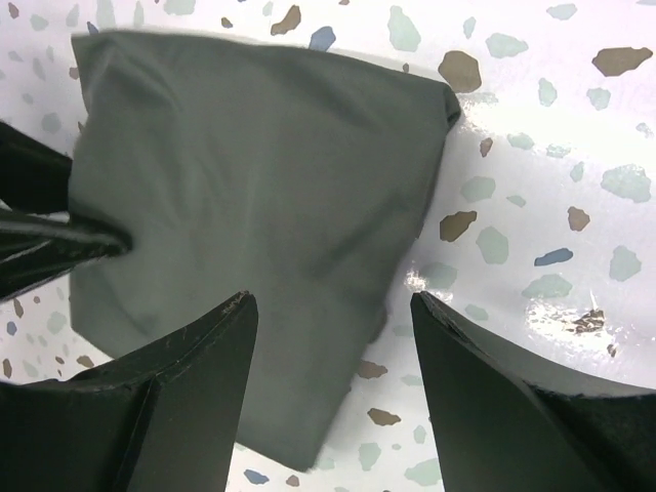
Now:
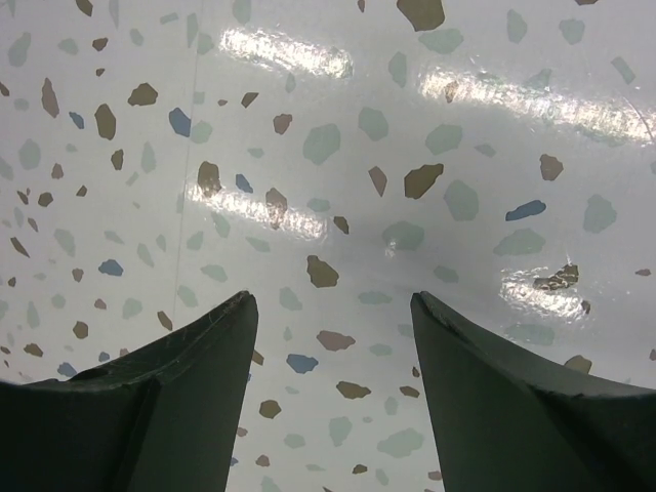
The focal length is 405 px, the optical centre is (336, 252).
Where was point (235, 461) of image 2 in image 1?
[266, 480]
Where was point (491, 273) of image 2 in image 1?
[519, 313]
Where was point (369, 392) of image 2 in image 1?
[399, 419]
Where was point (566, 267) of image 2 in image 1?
[592, 311]
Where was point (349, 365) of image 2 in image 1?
[380, 393]
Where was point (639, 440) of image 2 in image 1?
on the gripper
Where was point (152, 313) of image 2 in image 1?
hidden
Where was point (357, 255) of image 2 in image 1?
[393, 291]
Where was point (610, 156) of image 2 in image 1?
[634, 211]
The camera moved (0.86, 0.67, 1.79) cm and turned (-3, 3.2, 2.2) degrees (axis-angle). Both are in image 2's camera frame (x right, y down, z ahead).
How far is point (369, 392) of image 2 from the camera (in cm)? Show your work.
Match in image 1: (399, 419)
Lens distortion: small
Without the rotation = (399, 419) rotated by (3, -3.2, -2.2) degrees = (381, 392)
Parallax in x = 381 - 369 = 12 px
Pixels from centre = 381 - 336 = 45 px
Depth = (focal length · move right - pixels from centre · move ahead) / parallax = (405 · 0.86 - 45 · 1.79) / 12 = (348.3 - 80.55) / 12 = 267.75 / 12 = 22.3 cm
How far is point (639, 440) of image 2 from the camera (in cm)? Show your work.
Match in image 1: it moves with the camera, so can't triangulate
Depth by eye ≈ 4.3 cm
